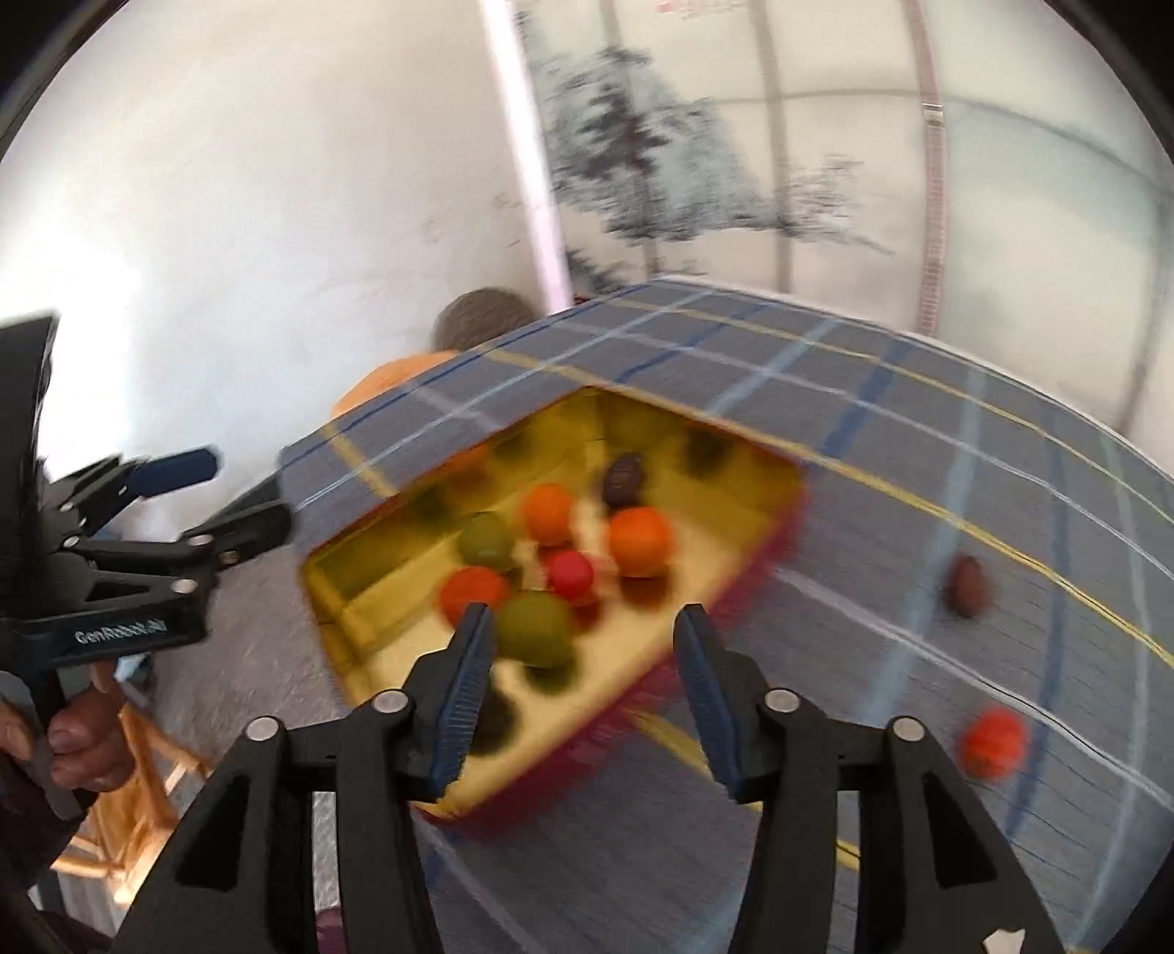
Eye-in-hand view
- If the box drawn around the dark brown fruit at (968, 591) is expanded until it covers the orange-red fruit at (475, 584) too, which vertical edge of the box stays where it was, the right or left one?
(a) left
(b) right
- (b)
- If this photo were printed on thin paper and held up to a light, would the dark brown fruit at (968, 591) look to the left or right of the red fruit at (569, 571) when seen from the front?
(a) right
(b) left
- (a)
